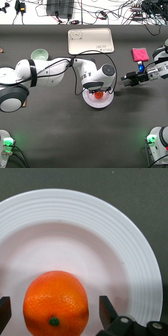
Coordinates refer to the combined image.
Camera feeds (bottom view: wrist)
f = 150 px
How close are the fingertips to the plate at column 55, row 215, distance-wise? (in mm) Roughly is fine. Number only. 97
